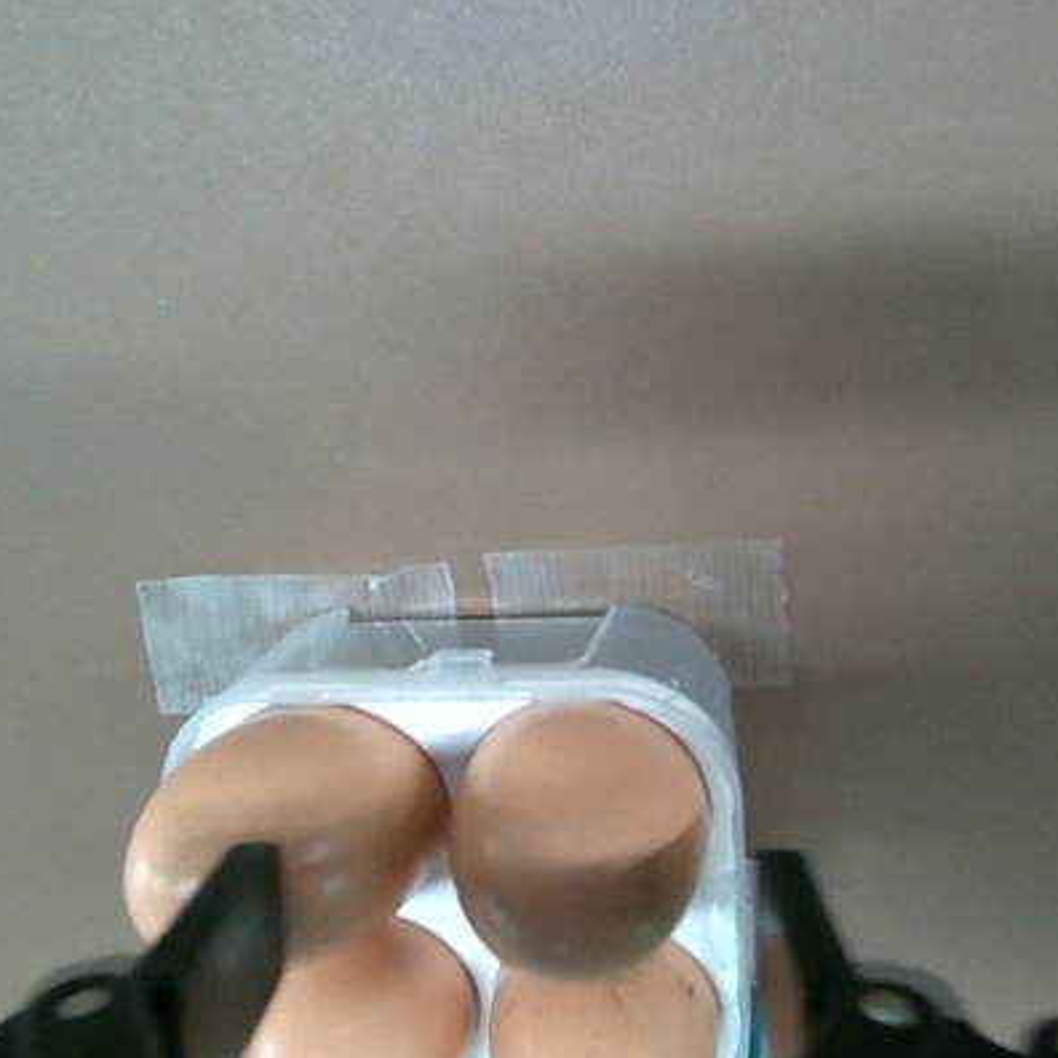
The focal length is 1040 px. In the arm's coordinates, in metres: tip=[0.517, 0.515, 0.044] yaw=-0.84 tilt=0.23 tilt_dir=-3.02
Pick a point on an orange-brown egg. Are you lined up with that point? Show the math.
Orange-brown egg: pixel (581, 802)
Where the gripper would land: (523, 890)
Offset right in the picture: about 0.010 m
Offset up in the picture: about 0.018 m
Picture right, in the arm's axes = (cos(yaw), sin(yaw)) = (cos(-0.84), sin(-0.84)) = (0.667, -0.745)
Picture up, in the arm's axes = (-sin(yaw), cos(yaw)) = (0.745, 0.667)
Move = offset right * picture right + offset up * picture up = 0.010 * (0.667, -0.745) + 0.018 * (0.745, 0.667) = (0.020, 0.005) m
Target = tip + move = (0.517, 0.515) + (0.020, 0.005) = (0.537, 0.520) m
Length of the move = sqrt(0.020^2 + 0.005^2) = 0.021 m
Lined up (within 0.02 m)? 0.021 >= 0.02, so no
